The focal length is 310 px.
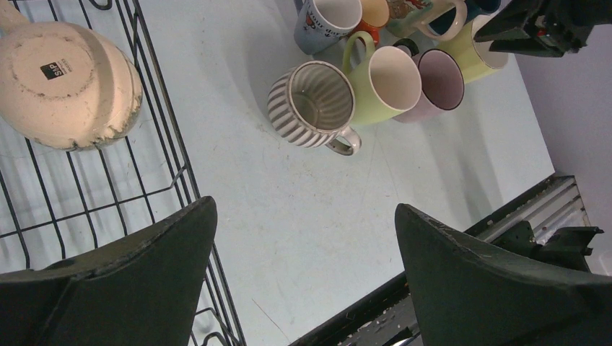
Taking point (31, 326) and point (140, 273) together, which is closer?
point (31, 326)

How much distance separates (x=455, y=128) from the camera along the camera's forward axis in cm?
55.3

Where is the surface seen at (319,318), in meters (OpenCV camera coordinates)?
(0.015, 0.188, 0.403)

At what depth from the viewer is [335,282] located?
41.9cm

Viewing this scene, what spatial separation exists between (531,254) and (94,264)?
0.60 metres

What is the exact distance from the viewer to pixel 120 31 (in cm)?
34.5

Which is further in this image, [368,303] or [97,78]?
[368,303]

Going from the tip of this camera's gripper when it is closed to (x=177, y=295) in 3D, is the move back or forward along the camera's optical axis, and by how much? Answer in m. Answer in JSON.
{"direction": "back", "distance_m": 0.043}

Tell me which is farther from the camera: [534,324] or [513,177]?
[513,177]

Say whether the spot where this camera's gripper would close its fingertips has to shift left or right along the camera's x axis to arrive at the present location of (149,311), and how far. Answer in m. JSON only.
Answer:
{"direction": "left", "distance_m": 0.043}

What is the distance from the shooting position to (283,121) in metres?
0.36

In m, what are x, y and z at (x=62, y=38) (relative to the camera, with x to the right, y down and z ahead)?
(-0.179, -0.099, 0.224)

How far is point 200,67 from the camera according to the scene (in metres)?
0.38

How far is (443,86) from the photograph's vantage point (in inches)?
18.58

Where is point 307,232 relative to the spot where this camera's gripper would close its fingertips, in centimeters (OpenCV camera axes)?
(0.1, 5.9, 26.1)

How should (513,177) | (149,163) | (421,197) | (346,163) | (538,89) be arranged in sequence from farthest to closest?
1. (538,89)
2. (513,177)
3. (421,197)
4. (346,163)
5. (149,163)

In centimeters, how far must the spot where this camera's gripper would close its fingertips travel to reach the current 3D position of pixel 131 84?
20.4

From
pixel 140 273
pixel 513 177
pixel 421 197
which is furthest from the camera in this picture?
pixel 513 177

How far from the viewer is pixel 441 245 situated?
0.325 ft

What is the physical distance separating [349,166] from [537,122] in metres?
0.50

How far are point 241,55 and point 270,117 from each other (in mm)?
96

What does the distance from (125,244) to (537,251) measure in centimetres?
57.0

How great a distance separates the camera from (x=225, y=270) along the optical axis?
36.1 centimetres

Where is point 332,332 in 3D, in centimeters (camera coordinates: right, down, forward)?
(3.3, 21.2, 41.2)

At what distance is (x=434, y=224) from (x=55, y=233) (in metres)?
0.35

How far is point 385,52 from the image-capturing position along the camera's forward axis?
380 millimetres

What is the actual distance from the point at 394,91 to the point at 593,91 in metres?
0.50
